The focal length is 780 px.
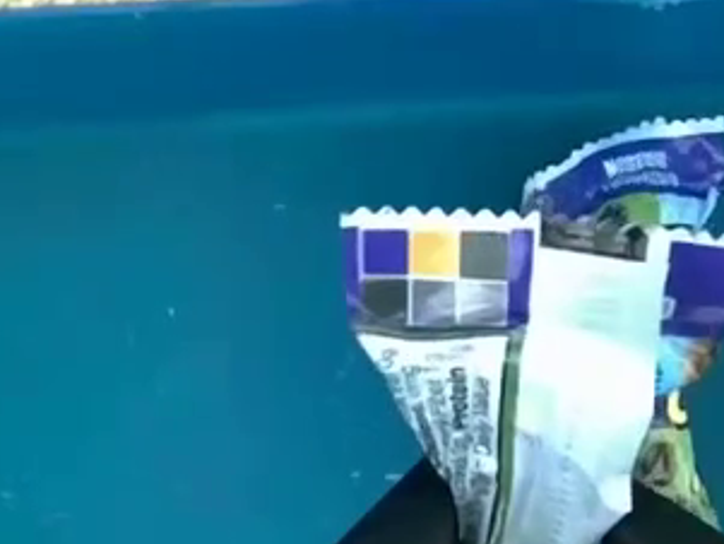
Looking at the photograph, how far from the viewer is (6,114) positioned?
0.508ft

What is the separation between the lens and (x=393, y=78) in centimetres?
13.6

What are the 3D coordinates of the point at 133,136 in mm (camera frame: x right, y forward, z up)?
(-44, 157, 26)

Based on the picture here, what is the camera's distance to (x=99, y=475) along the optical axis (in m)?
0.168

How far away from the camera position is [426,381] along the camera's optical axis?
84 millimetres

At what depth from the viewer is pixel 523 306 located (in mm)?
82

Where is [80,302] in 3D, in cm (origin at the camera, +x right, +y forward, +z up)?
(-5.7, 16.3, -0.6)

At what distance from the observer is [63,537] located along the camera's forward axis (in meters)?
0.171

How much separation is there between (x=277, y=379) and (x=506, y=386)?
8.6 cm

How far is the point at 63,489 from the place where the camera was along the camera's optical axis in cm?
17.0

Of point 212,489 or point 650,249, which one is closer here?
point 650,249

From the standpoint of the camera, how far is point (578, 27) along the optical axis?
4.08 inches

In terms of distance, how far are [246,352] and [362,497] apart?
0.039 m

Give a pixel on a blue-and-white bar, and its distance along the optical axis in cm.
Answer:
(556, 415), 8.1 cm

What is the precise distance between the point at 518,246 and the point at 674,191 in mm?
28

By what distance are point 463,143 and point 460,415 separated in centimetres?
7.8

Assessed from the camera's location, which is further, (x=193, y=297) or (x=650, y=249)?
(x=193, y=297)

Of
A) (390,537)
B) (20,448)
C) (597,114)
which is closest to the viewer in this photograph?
(390,537)
